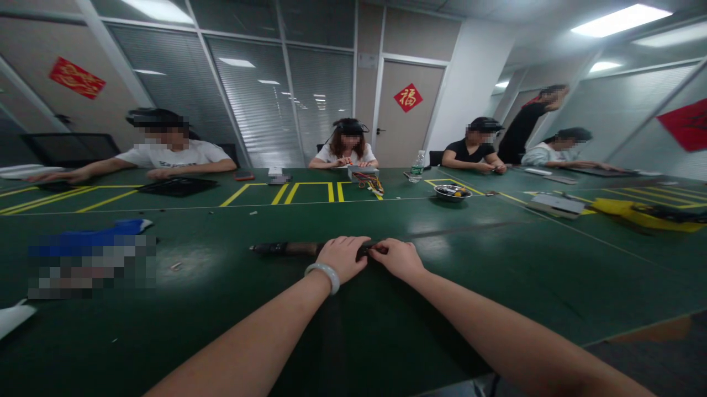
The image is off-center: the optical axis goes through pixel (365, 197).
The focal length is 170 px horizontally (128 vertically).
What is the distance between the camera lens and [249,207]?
645 millimetres

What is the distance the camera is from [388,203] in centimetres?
72.2

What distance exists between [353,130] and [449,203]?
0.840 m

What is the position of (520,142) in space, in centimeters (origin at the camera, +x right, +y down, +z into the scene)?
(205.4, -97.3, 226.7)

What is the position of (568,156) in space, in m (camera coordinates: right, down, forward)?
(2.157, -0.571, 1.809)

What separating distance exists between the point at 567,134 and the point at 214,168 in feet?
9.794

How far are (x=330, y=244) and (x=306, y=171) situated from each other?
85.5 centimetres

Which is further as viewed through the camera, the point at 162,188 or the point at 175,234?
the point at 162,188

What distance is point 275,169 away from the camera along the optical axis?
40.43 inches

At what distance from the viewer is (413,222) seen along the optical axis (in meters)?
0.592

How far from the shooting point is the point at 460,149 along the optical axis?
1461 mm

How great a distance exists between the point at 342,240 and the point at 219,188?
76.5cm

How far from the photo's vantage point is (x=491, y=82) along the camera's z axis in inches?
97.63

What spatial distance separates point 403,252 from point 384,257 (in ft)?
0.142

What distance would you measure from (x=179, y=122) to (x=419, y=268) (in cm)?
164.4

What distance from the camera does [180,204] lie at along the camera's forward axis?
0.631 m

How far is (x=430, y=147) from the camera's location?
2942mm

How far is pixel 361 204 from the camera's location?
70.3 centimetres

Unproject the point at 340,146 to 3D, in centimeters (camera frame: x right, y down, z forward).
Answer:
(-17.5, -46.8, 117.1)
